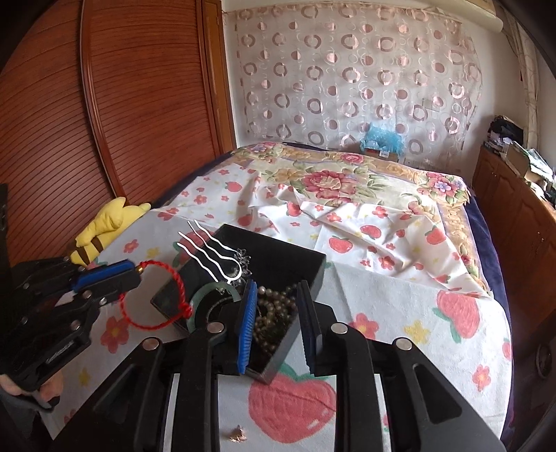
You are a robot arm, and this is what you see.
(1) Can you tell how far the spot at (272, 222) is from the camera? Reply in plain English.
Solution: That's 72.6 cm.
(2) What's the distance between the spot at (204, 376) and the spot at (272, 222)? Reply in plain English.
Solution: About 68.0 cm apart.
(3) Is the spot at (393, 180) or the spot at (442, 303) the nearer one? Reply in plain English.
Solution: Pretty sure it's the spot at (442, 303).
(4) nearer the camera? the spot at (197, 78) or the spot at (204, 376)
Reply in plain English.
Solution: The spot at (204, 376) sits closer.
